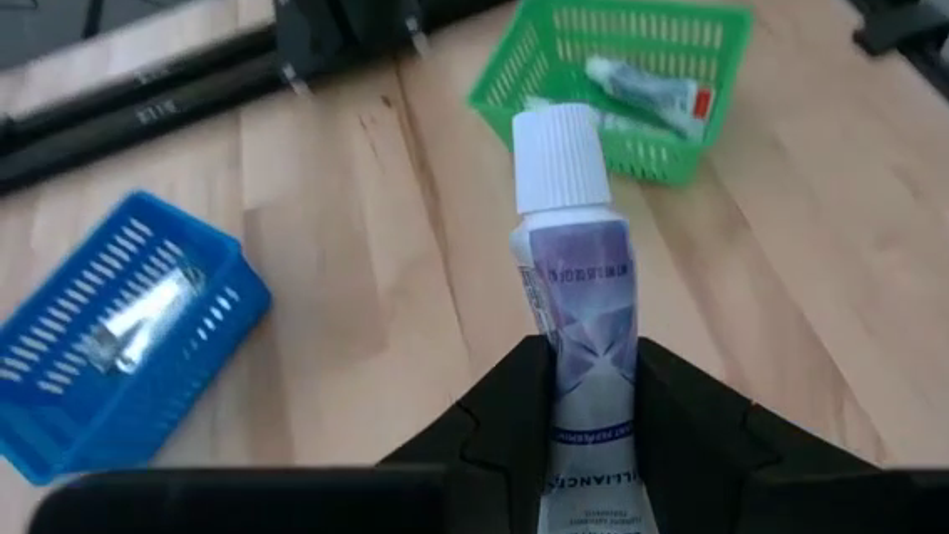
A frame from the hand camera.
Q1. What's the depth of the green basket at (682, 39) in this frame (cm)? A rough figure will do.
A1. 36 centimetres

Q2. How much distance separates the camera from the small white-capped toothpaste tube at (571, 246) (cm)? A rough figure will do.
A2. 9 centimetres

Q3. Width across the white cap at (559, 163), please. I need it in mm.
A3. 15 millimetres

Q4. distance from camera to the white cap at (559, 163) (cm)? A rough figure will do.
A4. 9 centimetres

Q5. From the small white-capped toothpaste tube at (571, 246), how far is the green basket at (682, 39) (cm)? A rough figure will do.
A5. 32 centimetres

